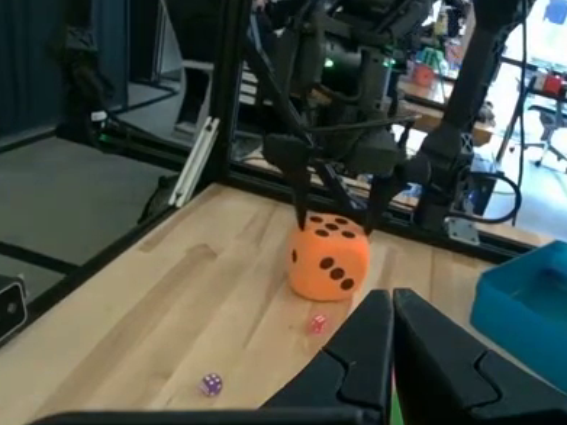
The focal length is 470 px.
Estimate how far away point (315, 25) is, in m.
0.433
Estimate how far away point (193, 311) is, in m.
0.494
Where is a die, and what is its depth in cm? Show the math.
Location: (331, 247)
Endpoints: (328, 215), (328, 300)
Apparent size = 300 - 215 = 85 px
Actual size ~ 10.2 cm
Depth = focal length * actual size / apparent size = 470 * 10.2 / 85 = 56.4 cm
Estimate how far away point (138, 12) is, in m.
3.445
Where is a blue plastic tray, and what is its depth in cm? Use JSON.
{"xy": [566, 311], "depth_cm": 68.7}
